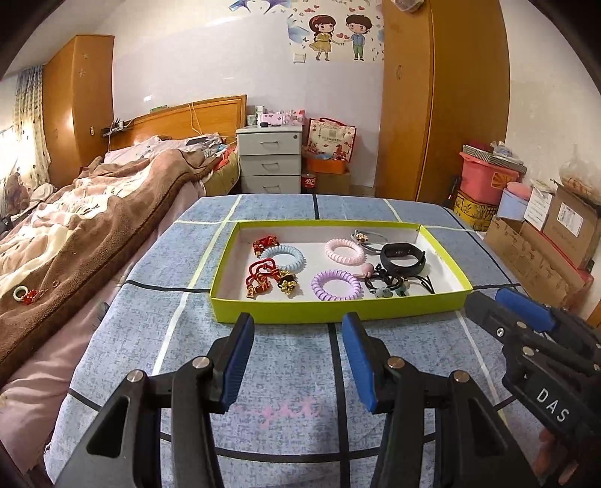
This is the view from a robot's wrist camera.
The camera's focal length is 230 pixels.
Seen from the camera, which is farther off, the spot at pixel (145,114) or the spot at pixel (268,302)?
Answer: Farther: the spot at pixel (145,114)
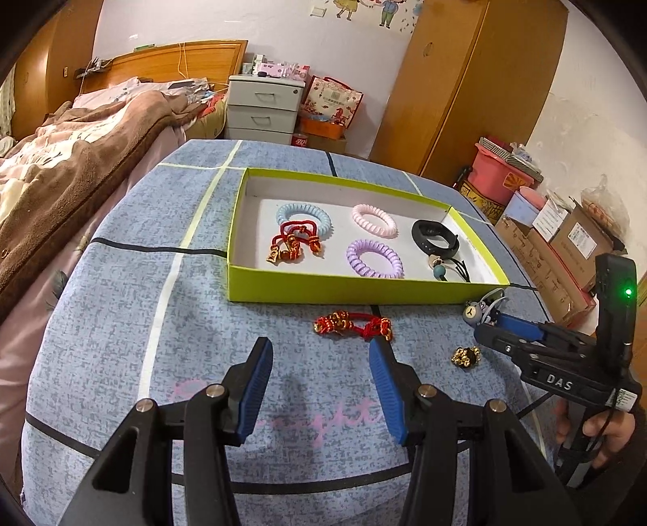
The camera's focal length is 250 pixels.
Seen from the camera, which is farther off, the spot at pixel (426,289) or the spot at pixel (336,151)?
Answer: Farther: the spot at pixel (336,151)
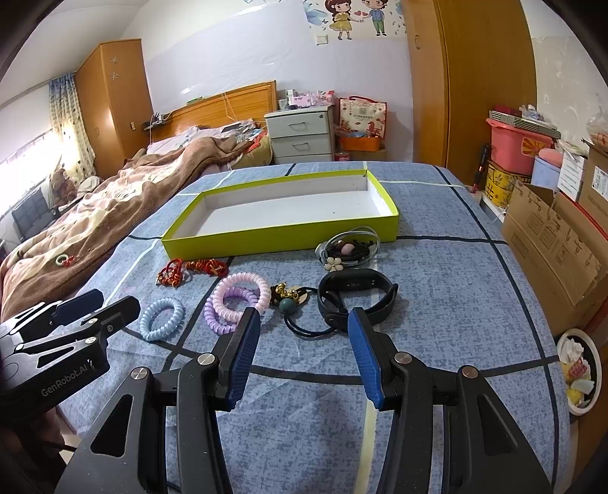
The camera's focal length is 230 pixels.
Seen from the camera, which is farther off, the spot at pixel (277,135) or the spot at pixel (198,86)?
Answer: Farther: the spot at pixel (198,86)
